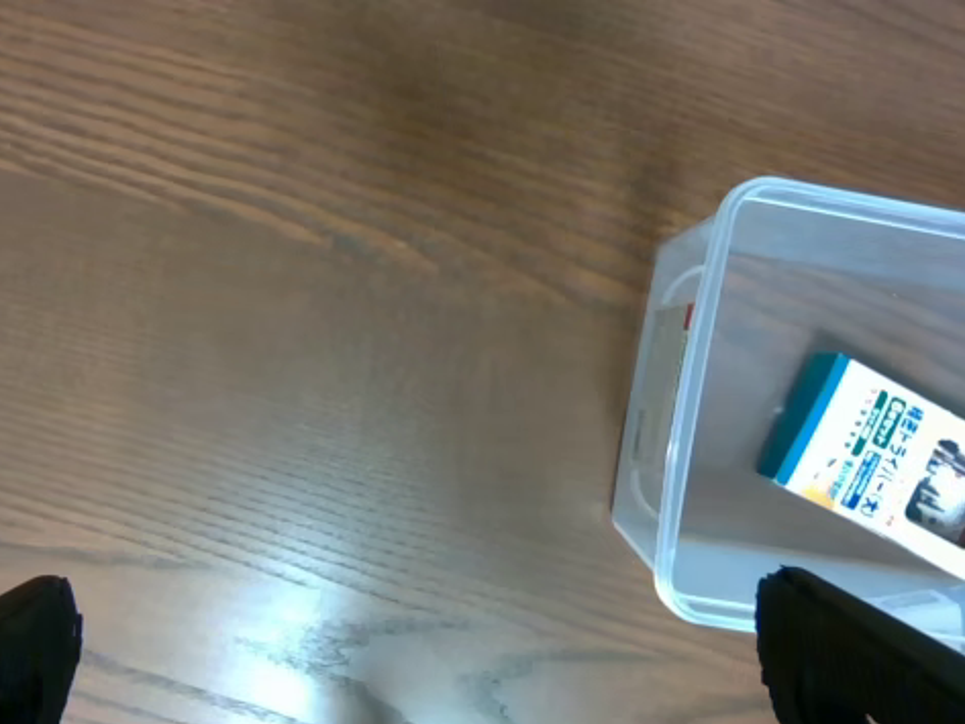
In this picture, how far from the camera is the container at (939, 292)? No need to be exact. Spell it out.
three hundred seventy-eight millimetres
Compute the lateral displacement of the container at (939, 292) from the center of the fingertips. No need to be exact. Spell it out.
two hundred eighty-eight millimetres to the right
